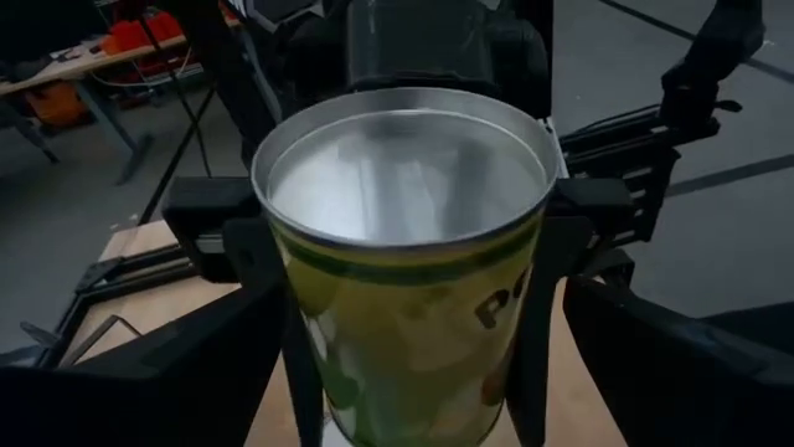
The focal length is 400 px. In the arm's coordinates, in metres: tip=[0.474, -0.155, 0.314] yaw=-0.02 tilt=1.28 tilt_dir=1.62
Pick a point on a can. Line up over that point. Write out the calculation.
Can: at (403, 174)
Where the gripper would land: (436, 297)
Offset right in the image ≈ -0.001 m
Offset up in the image ≈ 0.002 m
Image right, in the arm's axes = (cos(yaw), sin(yaw)) = (cos(-0.02), sin(-0.02)) = (1.000, -0.020)
Image up, in the arm's axes = (-sin(yaw), cos(yaw)) = (0.020, 1.000)
Move = offset right × image right + offset up × image up = -0.001 × (1.000, -0.020) + 0.002 × (0.020, 1.000) = (-0.001, 0.002) m
Target = tip + move = (0.474, -0.155) + (-0.001, 0.002) = (0.473, -0.153) m
Distance to move = √((-0.001)² + 0.002²) = 0.002 m
Lined up to begin with (within 0.02 m)? 0.002 < 0.02, so yes
